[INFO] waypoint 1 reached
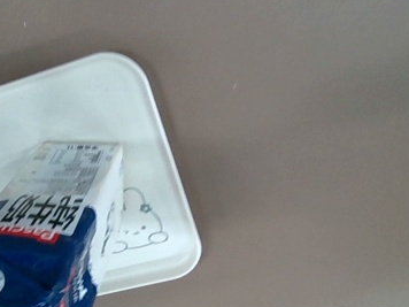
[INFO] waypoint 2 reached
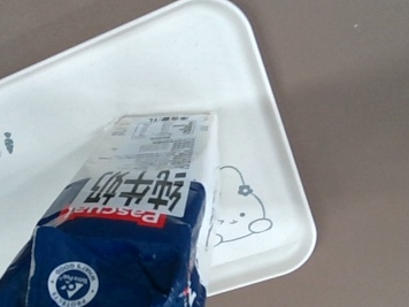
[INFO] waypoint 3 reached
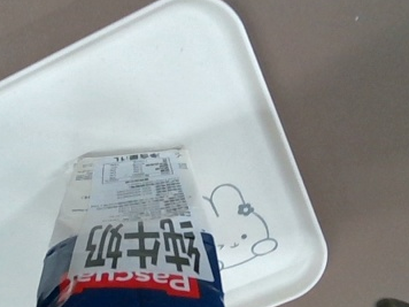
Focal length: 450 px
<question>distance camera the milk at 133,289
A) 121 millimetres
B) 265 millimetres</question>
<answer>A) 121 millimetres</answer>
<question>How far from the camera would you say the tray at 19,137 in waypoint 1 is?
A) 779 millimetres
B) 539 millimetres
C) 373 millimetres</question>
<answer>C) 373 millimetres</answer>
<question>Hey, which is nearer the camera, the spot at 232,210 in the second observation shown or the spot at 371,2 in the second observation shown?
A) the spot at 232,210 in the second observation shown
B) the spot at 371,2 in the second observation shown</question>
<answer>B) the spot at 371,2 in the second observation shown</answer>
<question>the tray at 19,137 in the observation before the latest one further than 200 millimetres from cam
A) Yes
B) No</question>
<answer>A) Yes</answer>
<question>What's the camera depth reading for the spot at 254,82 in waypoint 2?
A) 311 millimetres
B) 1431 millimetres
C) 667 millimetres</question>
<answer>A) 311 millimetres</answer>
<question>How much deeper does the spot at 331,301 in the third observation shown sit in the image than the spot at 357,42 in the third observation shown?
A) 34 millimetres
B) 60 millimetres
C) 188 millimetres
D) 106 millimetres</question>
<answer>B) 60 millimetres</answer>
